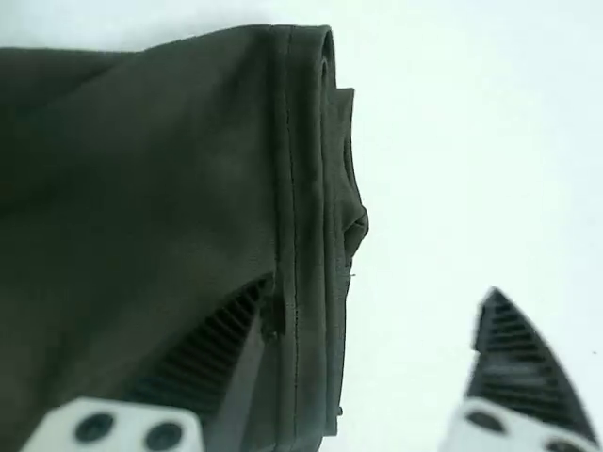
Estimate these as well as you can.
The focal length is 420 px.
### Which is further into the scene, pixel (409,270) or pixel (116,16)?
Pixel (409,270).

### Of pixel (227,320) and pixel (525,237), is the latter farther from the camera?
Yep.

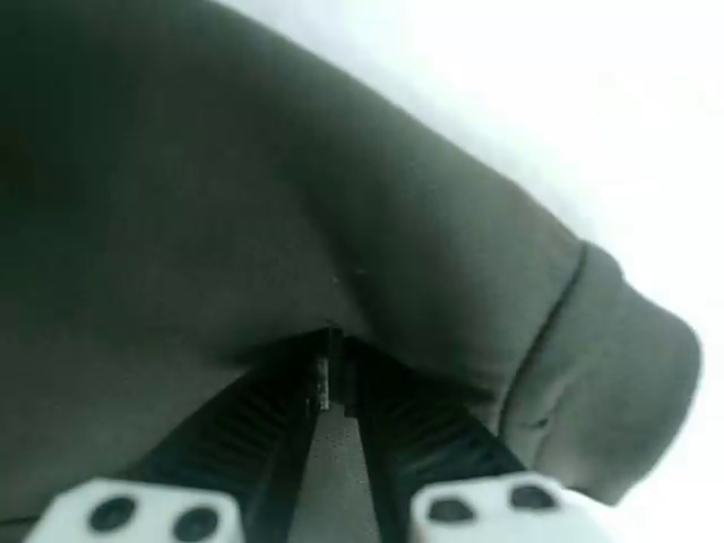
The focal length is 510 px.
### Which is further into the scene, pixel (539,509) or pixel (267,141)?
Pixel (267,141).

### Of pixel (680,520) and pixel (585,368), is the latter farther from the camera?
Nope.

